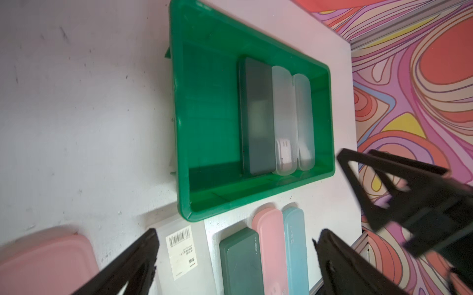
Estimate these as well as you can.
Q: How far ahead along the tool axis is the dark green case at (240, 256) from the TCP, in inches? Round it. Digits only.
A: 4
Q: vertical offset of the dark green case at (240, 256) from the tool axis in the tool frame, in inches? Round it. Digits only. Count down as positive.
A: 7
